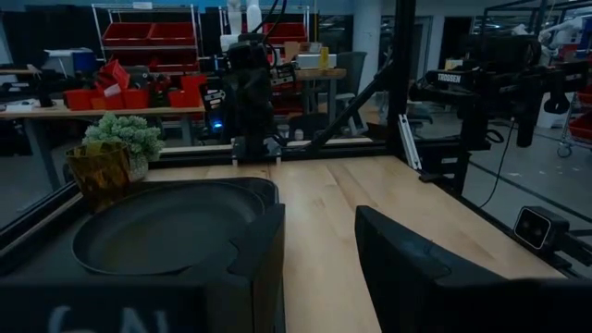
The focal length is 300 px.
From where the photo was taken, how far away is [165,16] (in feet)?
12.47

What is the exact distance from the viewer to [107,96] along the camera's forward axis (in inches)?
80.26

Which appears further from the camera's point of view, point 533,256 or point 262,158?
point 262,158

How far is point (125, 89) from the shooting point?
2.13 metres

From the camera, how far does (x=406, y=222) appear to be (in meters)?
0.48

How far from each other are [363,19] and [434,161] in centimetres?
392.1

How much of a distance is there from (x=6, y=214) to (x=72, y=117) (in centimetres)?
97.5

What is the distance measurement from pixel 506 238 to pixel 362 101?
464 millimetres

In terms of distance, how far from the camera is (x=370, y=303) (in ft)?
1.06

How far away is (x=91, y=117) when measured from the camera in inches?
81.59

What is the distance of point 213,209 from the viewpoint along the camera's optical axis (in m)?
0.51

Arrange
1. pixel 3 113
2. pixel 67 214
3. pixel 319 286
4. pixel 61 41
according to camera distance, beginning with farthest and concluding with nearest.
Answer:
pixel 61 41 > pixel 3 113 > pixel 67 214 > pixel 319 286

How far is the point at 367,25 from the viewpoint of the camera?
4.15 m

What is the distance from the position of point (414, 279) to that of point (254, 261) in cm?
3.6

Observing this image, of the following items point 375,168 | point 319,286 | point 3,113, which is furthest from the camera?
point 3,113

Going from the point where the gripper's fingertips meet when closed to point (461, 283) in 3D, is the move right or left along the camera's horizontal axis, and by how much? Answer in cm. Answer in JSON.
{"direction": "right", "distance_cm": 2.1}

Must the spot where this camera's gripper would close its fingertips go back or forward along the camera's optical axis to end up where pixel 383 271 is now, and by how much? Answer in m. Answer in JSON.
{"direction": "back", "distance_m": 0.027}

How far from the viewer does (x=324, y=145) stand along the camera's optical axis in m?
0.82

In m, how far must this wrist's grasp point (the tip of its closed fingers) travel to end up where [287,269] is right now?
0.29

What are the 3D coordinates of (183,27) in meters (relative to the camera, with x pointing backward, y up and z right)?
(-3.787, 1.812, -1.463)

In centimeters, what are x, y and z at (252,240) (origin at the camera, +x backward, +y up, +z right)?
(-7.5, -1.8, -1.2)

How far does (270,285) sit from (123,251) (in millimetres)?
410

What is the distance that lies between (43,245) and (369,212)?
0.51 metres

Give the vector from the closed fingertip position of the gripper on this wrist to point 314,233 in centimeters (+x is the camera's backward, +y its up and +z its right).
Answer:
(-34.5, -7.8, 1.5)

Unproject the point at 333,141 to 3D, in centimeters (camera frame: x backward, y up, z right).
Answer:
(-88.8, 8.4, 10.3)

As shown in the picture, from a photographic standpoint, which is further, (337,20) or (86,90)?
(337,20)
